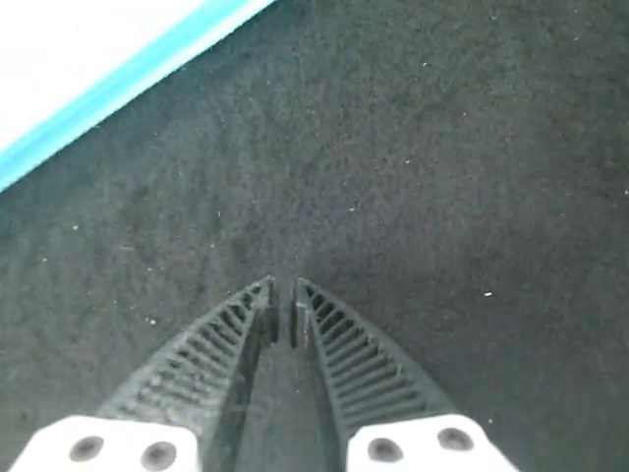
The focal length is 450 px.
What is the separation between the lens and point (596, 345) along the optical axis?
0.126m

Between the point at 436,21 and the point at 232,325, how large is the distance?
11.6 cm

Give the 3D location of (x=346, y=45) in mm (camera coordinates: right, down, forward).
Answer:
(12, -60, 145)

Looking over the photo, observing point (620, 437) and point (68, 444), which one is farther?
point (620, 437)

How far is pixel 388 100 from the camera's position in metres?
0.141

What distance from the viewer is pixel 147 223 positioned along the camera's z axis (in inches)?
5.76

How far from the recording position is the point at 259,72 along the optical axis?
0.483 ft

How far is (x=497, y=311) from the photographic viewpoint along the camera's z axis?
13.0 centimetres

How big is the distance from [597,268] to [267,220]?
9.8cm

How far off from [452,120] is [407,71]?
2.1 centimetres

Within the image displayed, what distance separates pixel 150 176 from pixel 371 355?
0.093 m

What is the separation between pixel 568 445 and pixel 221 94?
0.148 metres

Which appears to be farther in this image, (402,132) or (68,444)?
(402,132)

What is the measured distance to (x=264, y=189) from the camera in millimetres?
143

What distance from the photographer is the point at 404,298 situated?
0.134m

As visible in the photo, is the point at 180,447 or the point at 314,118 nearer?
the point at 180,447

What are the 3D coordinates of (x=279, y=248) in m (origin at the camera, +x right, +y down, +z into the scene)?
(-0.009, 0.005, 0.141)

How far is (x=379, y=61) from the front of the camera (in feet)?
0.467

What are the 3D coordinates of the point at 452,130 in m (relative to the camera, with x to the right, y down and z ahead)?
(0.044, -0.031, 0.137)

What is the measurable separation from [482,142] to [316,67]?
2.25 inches

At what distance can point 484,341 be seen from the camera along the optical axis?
0.427 feet
